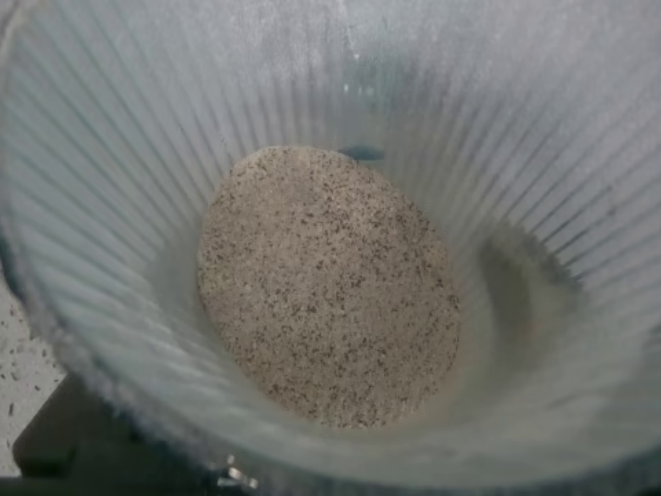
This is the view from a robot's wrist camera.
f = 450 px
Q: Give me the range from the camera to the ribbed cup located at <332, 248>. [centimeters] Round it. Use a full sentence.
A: The ribbed cup located at <332, 248> is at a depth of 15cm.
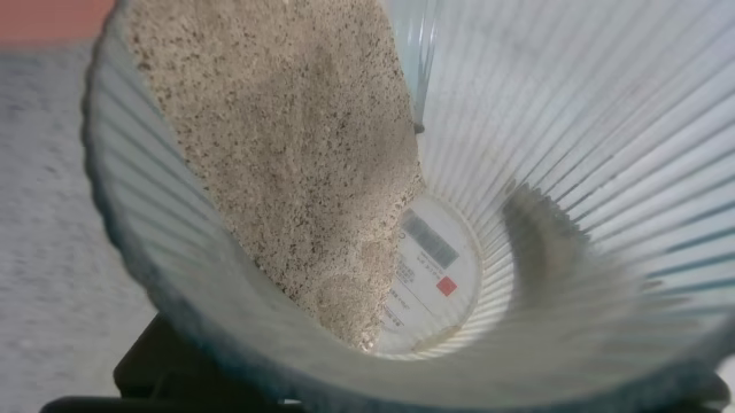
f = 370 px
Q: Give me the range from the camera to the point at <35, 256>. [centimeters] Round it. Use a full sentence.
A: The point at <35, 256> is at a depth of 18cm.
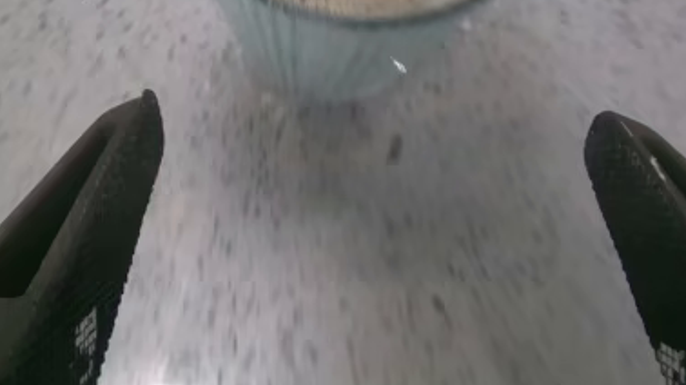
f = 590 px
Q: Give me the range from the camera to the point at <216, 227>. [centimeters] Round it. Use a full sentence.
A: The point at <216, 227> is at a depth of 21cm.
